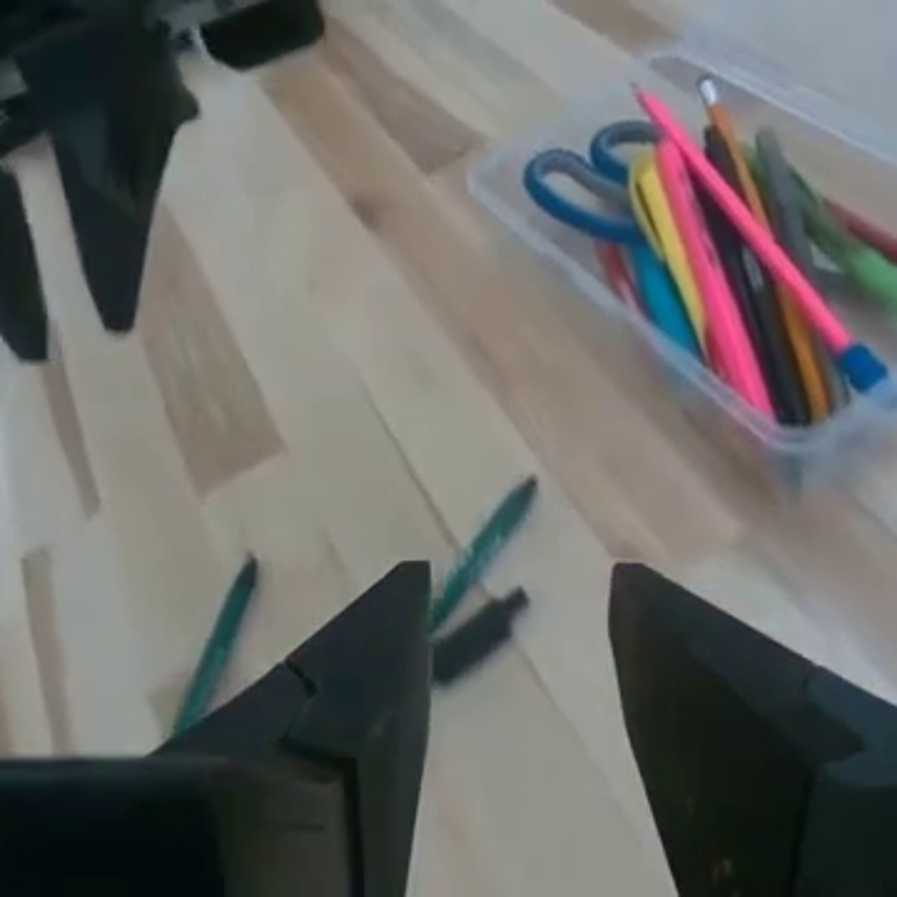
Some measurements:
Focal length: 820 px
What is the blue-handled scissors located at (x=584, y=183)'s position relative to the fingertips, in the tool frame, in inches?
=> right: 2.0 inches / up: 1.7 inches / forward: 11.3 inches
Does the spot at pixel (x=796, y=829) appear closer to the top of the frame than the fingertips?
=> no
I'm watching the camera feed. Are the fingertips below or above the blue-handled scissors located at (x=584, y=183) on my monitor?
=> below
